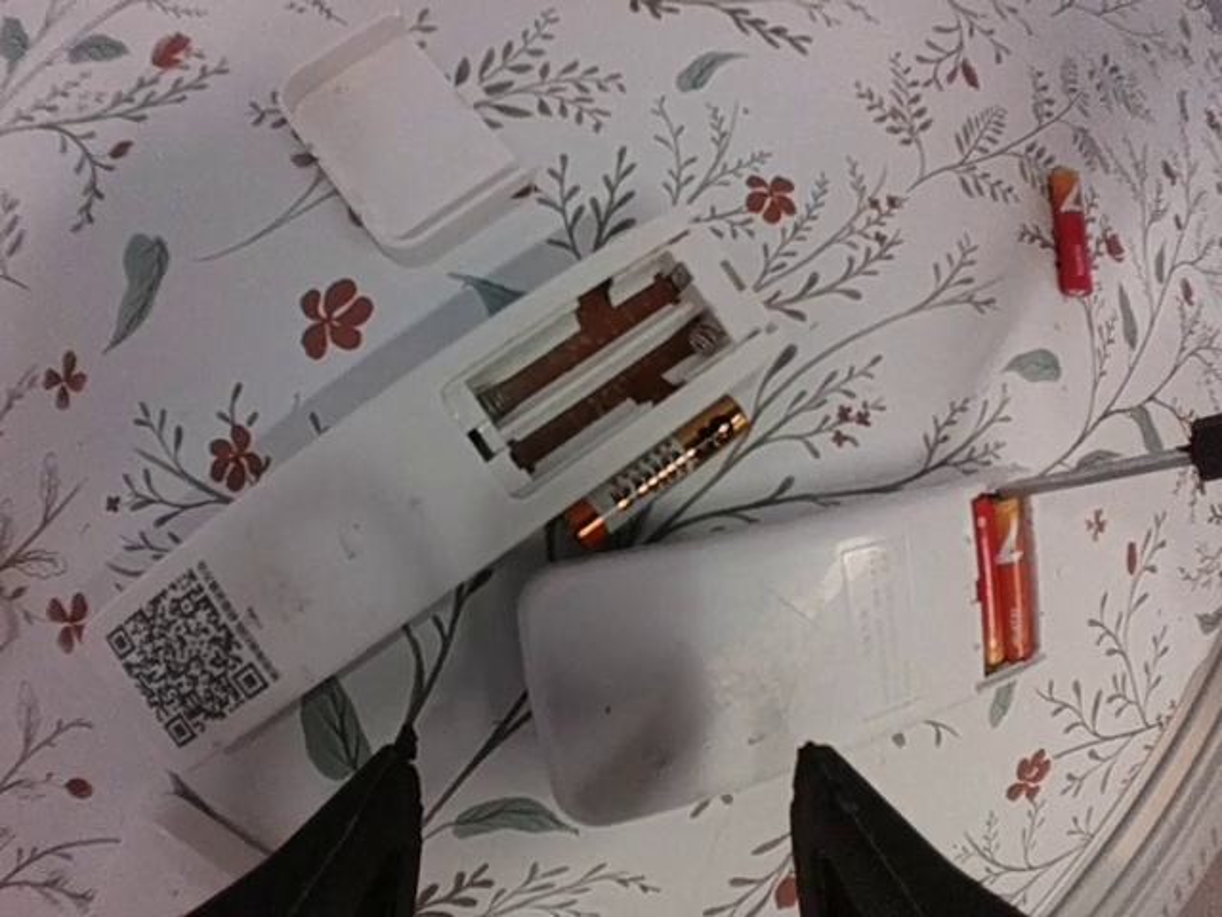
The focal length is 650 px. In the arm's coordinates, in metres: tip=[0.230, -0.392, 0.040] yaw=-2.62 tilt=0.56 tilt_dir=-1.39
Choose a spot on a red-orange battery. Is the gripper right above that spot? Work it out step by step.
Red-orange battery: at (1062, 180)
Going straight down, the gripper lands at: (588, 743)
Gap right in the image ≈ 0.156 m
Gap up in the image ≈ 0.143 m
Image right, in the arm's axes = (cos(yaw), sin(yaw)) = (cos(-2.62), sin(-2.62)) = (-0.867, -0.498)
Image up, in the arm's axes = (-sin(yaw), cos(yaw)) = (0.498, -0.867)
Move = gap right × image right + gap up × image up = 0.156 × (-0.867, -0.498) + 0.143 × (0.498, -0.867) = (-0.064, -0.202) m
Target = tip + move = (0.230, -0.392) + (-0.064, -0.202) = (0.166, -0.594) m
Length of the move = √((-0.064)² + (-0.202)²) = 0.212 m
Lined up (within 0.02 m)? 0.212 ≥ 0.02, so no
